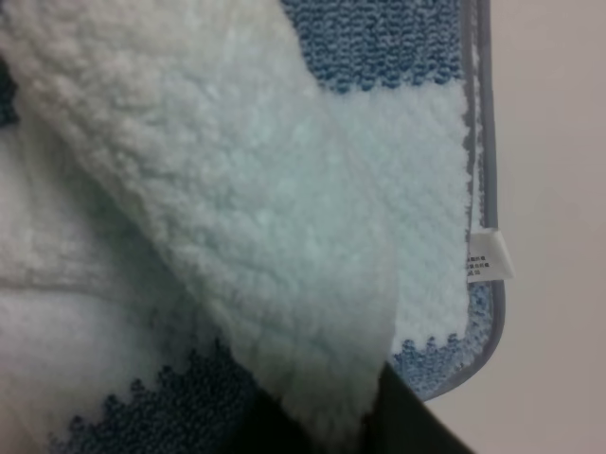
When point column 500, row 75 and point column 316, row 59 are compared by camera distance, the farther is point column 500, row 75.
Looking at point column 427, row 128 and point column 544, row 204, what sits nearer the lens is point column 427, row 128.
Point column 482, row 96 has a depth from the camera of 18.5 cm.
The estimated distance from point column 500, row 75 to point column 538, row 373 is 13.3 cm.
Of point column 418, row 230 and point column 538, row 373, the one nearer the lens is point column 418, row 230.
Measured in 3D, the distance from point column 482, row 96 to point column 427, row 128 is 2.9 cm.
